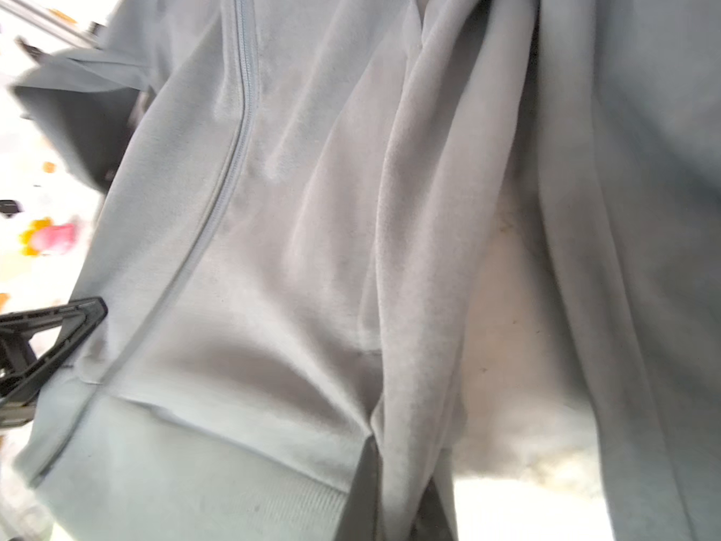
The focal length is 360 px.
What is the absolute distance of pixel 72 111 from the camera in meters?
0.454

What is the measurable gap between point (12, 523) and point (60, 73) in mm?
534

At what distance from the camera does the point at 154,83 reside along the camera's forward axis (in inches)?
15.32

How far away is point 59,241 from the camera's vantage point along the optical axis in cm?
58.7

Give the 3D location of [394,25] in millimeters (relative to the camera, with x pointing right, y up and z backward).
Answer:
(18, 116, -175)

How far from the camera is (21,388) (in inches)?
11.17

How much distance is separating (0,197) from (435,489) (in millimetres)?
895

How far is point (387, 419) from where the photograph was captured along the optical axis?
0.100 m

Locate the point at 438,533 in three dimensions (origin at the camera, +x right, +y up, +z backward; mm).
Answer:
(14, -43, -65)

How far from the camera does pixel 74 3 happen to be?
26.06 inches

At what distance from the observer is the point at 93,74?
426 millimetres

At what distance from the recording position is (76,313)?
11.96 inches

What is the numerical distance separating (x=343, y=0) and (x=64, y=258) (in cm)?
61.9

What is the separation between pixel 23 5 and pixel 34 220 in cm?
36.0

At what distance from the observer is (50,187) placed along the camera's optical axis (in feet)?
2.401

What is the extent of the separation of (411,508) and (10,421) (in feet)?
1.137

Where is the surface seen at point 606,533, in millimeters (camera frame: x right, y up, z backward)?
(101, -100, -145)

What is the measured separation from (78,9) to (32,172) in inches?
11.41
